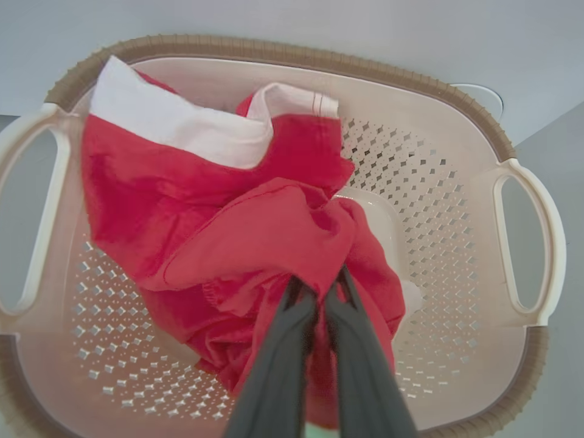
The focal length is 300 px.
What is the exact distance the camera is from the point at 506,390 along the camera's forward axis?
0.477 ft

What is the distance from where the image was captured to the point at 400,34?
197mm

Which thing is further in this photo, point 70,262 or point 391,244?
point 391,244

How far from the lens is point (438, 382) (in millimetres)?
177

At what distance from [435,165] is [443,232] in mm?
60

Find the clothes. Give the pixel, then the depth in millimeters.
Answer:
(185, 201), 206 millimeters

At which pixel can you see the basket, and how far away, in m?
[282, 49], 0.213 m

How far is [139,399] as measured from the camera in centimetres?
16.8

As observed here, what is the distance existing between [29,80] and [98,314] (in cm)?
19.8

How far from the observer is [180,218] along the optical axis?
205mm

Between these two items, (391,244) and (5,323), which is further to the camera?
(391,244)

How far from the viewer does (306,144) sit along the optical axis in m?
0.228

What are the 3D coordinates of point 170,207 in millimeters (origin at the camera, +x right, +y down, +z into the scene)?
(-79, -7, 207)

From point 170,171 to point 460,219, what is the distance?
0.220 meters

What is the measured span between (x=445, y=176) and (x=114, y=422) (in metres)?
0.278

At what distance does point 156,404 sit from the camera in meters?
0.169

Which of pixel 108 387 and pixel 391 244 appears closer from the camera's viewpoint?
pixel 108 387

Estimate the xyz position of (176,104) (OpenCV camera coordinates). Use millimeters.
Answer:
(-68, -67, 188)

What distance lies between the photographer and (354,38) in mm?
204
